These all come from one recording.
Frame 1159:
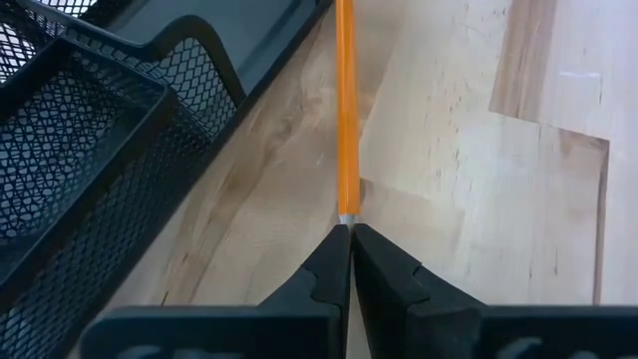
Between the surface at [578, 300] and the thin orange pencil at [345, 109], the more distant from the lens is the thin orange pencil at [345, 109].
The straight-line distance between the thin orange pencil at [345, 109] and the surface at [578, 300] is 98 mm.
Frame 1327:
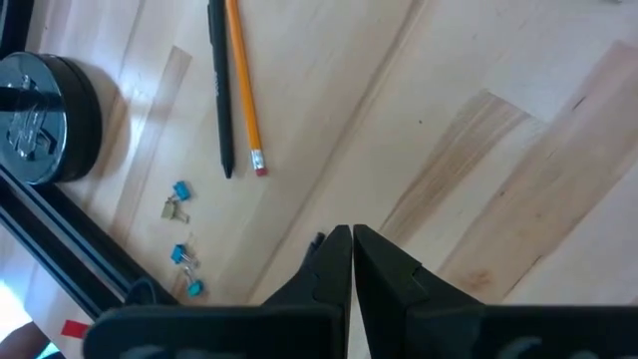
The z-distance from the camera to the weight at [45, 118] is 275 mm.
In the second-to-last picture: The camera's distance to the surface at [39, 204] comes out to 126 mm.
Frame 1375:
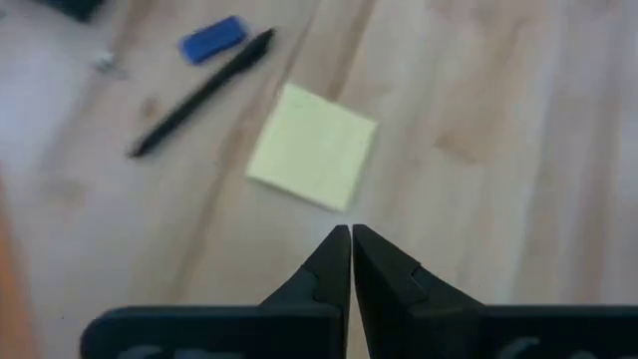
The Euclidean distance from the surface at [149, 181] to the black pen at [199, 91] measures 72 mm.
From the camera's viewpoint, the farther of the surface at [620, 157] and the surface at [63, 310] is the surface at [620, 157].
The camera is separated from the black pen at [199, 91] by 233 mm.
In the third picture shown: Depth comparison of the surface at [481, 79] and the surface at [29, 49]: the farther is the surface at [481, 79].
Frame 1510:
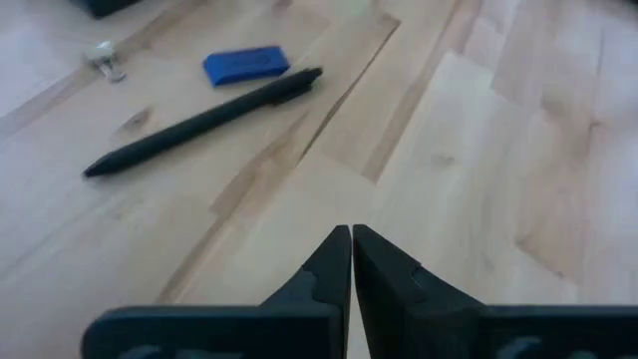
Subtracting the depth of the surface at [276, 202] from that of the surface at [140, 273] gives -30 mm.
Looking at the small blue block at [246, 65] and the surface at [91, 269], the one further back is the small blue block at [246, 65].
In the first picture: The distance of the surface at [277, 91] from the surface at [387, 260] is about 91 mm.
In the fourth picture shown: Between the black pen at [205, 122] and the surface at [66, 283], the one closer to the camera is the surface at [66, 283].
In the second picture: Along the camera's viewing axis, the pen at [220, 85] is 235 mm out.
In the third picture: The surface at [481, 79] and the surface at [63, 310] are 349 mm apart.
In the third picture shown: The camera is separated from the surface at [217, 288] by 208 mm.
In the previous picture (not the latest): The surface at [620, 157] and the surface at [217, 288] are 351 mm apart.
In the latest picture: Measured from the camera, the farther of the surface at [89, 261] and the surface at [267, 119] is the surface at [267, 119].
